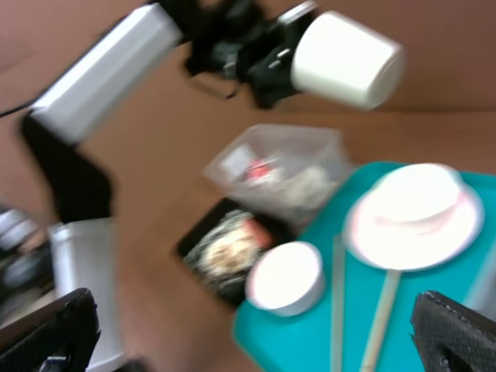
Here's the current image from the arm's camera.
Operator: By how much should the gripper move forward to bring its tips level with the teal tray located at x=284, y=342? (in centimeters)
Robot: Approx. 27.3 centimetres.
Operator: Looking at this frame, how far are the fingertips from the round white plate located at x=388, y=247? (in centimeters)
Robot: Approx. 43.2 centimetres.
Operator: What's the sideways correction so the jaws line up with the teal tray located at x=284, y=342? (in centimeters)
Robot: Right: 4.0 centimetres.
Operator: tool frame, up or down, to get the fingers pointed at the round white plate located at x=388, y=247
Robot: Down.
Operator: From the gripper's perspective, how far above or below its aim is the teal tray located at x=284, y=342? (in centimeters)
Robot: Down: 33.6 centimetres.
